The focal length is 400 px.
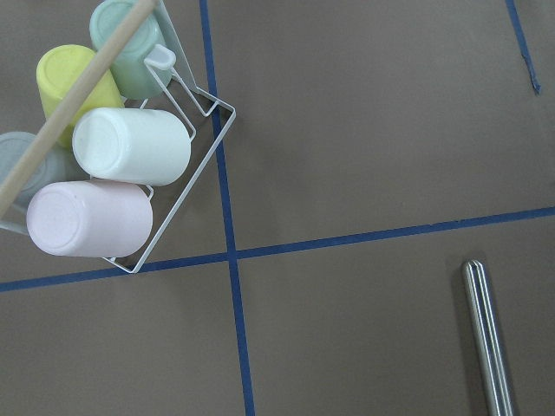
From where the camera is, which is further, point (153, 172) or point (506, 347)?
point (506, 347)

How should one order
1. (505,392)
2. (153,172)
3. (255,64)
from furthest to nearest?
(255,64) > (505,392) > (153,172)

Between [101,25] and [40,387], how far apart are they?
1.248ft

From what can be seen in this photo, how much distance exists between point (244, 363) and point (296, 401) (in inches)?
2.68

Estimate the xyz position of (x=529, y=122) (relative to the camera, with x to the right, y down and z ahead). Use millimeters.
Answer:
(308, -108, 493)

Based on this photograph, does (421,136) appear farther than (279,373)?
Yes

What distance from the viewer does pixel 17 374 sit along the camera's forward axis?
0.441 metres

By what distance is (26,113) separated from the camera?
0.498 m

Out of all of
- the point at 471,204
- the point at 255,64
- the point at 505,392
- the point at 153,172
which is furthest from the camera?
the point at 255,64

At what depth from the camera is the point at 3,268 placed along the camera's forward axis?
1.517 ft

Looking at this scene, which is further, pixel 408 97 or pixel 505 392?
pixel 408 97

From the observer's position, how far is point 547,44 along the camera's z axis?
1.681 feet

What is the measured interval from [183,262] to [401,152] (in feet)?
0.949

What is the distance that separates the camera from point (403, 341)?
1.461 feet

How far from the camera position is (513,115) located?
494 mm

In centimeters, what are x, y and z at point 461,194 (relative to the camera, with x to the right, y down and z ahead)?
(21.7, -1.9, 47.6)

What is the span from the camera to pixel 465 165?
1.585ft

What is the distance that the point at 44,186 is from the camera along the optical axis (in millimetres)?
316

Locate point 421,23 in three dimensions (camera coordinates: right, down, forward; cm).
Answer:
(18.4, -24.1, 51.9)

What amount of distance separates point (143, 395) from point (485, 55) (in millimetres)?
575

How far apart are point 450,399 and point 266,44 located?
46.9 cm

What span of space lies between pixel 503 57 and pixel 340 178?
0.264m

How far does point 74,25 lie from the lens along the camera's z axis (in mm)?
520
